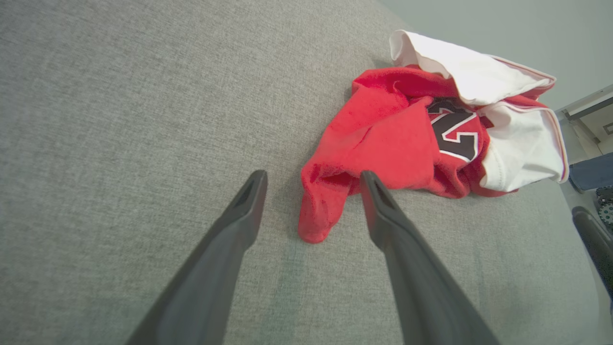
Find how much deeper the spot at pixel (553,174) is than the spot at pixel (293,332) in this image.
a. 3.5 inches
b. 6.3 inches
a.
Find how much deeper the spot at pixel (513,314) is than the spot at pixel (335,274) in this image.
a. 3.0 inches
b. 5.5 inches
a.
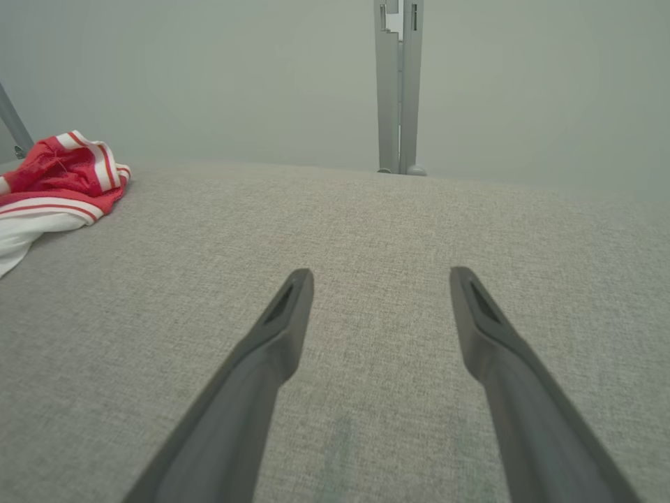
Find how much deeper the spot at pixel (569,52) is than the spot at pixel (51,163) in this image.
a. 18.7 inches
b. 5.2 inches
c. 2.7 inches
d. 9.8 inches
b.
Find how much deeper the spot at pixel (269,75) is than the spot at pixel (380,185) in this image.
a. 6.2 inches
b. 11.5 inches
b.
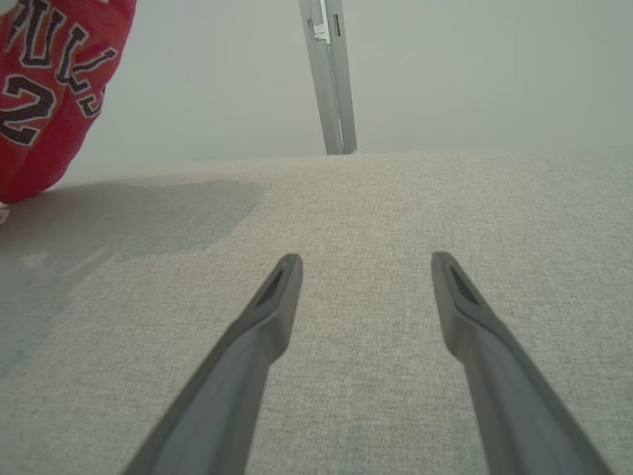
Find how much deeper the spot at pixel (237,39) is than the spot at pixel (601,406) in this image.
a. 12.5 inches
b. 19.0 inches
b.
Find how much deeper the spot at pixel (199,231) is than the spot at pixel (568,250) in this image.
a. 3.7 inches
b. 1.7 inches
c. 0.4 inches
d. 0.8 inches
a.
